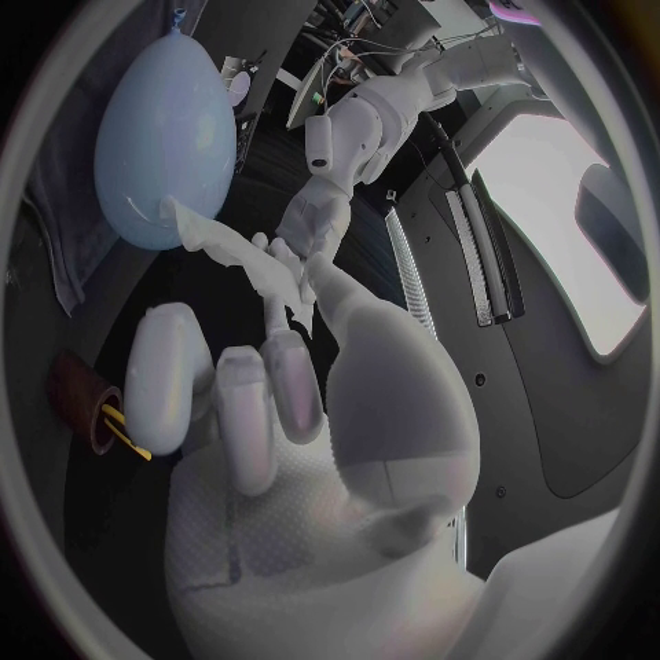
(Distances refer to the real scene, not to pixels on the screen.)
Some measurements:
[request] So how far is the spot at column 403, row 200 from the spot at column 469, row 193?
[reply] Roughly 252.5 centimetres.
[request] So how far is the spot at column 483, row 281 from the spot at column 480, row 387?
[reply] Roughly 112.7 centimetres.
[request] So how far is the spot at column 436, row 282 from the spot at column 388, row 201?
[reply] Roughly 159.0 centimetres.
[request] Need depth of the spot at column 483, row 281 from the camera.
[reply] Roughly 39.1 centimetres.
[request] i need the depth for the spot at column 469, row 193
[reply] I'd say 39.8 centimetres.
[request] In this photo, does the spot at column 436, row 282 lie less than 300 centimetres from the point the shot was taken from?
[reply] Yes
